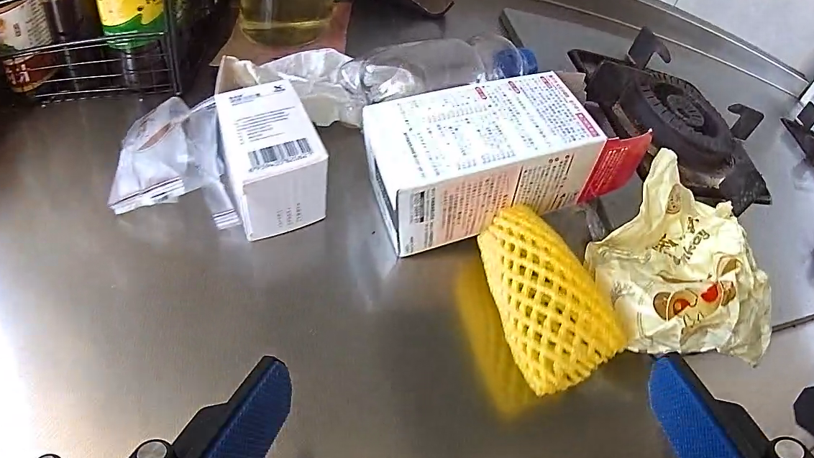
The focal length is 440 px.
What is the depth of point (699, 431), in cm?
8.1
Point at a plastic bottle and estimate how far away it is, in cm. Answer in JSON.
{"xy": [398, 71], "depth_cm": 22.4}
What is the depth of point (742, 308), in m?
0.200
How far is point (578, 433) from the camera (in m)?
0.196
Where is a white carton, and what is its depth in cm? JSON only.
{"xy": [454, 155], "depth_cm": 19.1}
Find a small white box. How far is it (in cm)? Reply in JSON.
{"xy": [275, 152], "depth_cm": 18.7}
